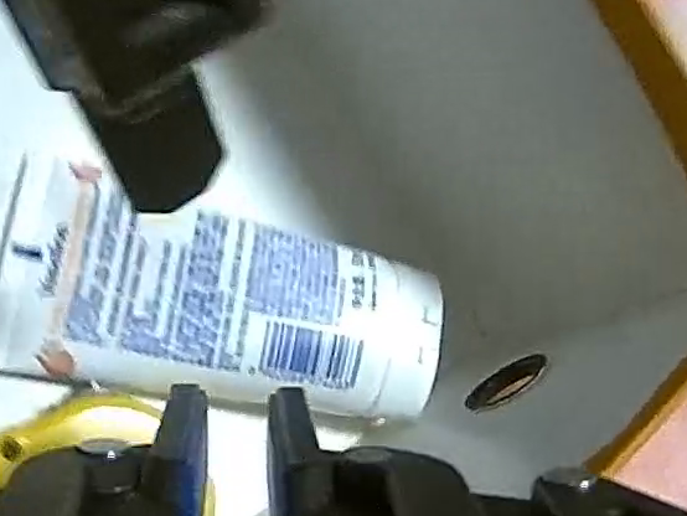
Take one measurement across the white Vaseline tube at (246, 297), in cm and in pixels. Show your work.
True span: about 11.6 cm
Edge pixels: (0, 261), (440, 326)
Apparent span = sqrt((440 - 0)^2 + (326 - 261)^2) = 445 px
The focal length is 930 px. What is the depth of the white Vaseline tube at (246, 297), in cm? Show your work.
Depth = focal length * true span / apparent span = 930 * 11.6 / 445 = 24.2 cm
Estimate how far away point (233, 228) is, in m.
0.243
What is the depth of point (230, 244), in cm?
24.0
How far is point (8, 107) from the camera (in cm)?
24.4
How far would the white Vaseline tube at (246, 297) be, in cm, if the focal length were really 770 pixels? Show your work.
Depth = focal length * true span / apparent span = 770 * 11.6 / 445 = 20.1 cm
